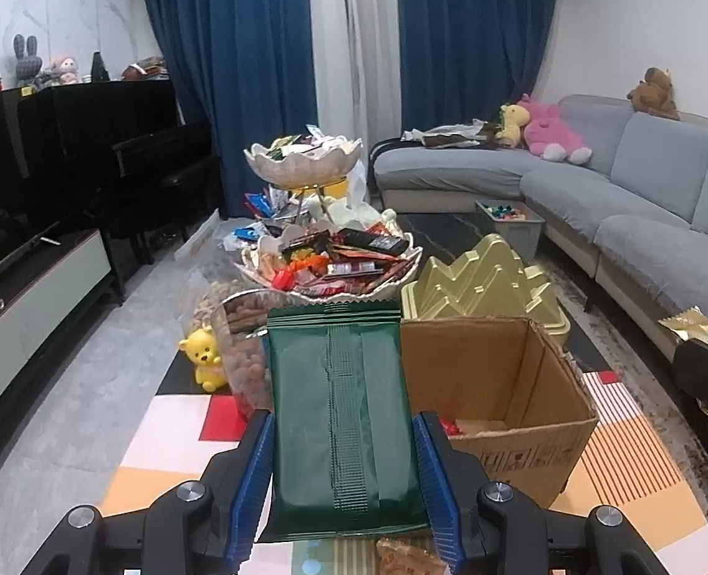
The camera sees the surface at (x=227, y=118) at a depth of 2.32 m.
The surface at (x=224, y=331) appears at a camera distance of 0.42 m.
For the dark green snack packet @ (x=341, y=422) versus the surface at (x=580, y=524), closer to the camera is the surface at (x=580, y=524).
